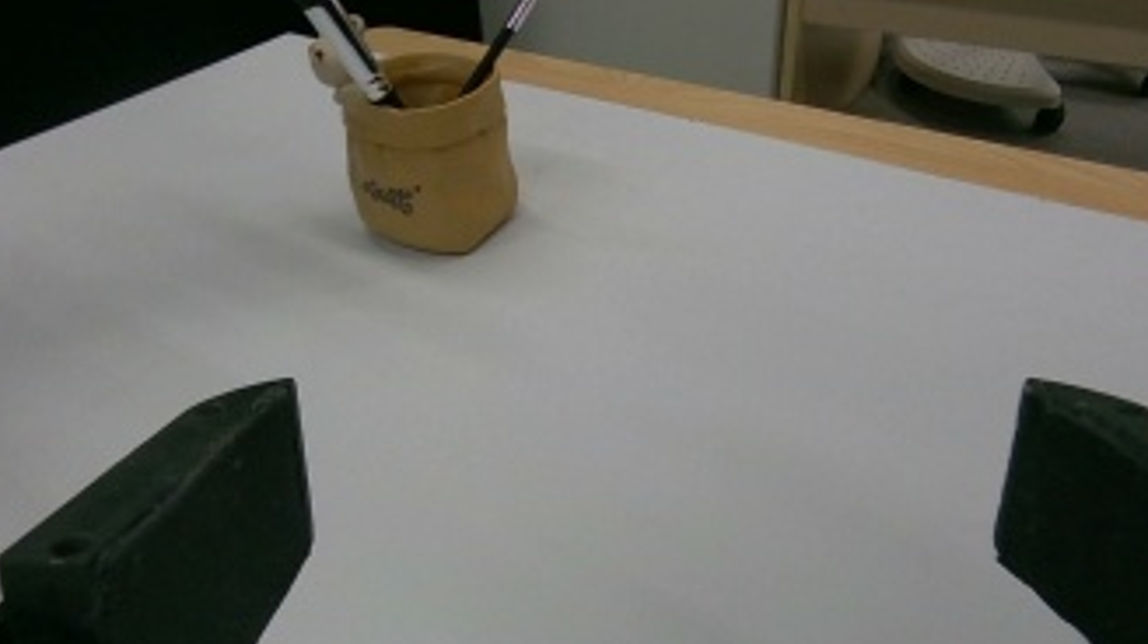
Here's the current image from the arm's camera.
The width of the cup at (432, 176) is 79 mm.
